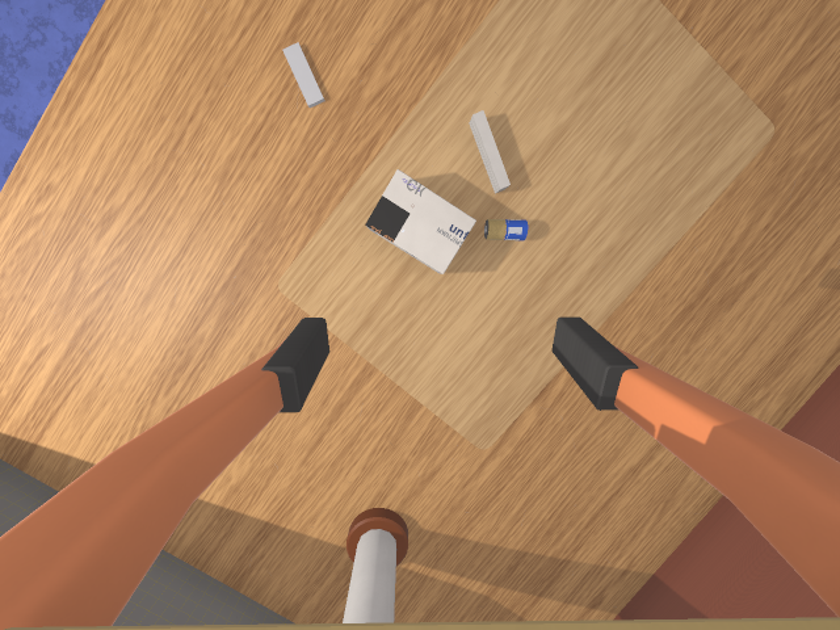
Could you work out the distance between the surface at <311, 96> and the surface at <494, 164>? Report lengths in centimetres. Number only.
23.9
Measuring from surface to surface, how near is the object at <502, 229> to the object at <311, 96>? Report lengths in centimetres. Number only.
25.0
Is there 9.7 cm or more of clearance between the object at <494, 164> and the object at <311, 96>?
Yes
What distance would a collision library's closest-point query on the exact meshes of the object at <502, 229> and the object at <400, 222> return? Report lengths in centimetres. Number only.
2.0
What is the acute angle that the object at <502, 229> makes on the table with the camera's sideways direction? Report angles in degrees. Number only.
1
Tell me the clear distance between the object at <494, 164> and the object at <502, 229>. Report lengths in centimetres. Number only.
3.4
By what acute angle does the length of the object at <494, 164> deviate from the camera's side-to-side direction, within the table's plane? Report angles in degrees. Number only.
67
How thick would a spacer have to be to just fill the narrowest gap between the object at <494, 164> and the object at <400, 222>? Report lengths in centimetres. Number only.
5.4
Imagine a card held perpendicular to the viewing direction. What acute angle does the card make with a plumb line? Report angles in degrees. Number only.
82
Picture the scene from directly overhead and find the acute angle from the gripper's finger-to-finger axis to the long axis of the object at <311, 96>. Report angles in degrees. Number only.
66
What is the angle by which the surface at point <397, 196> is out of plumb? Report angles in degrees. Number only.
90
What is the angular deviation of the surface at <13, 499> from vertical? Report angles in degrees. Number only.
0
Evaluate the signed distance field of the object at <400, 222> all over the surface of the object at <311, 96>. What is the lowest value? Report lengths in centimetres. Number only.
13.2
